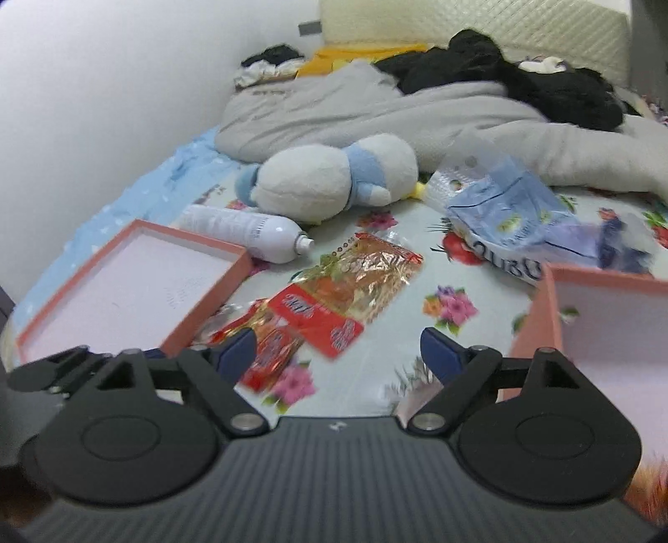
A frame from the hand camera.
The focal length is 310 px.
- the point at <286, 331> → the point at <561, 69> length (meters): 1.379
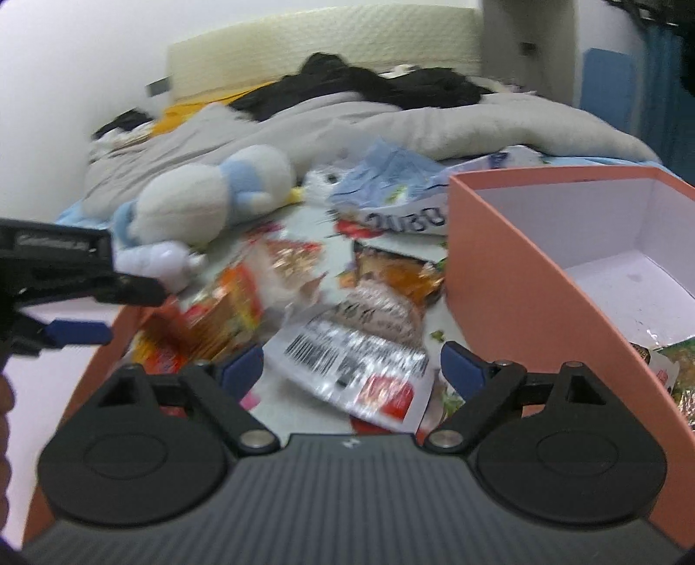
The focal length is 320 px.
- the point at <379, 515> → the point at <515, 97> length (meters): 1.123
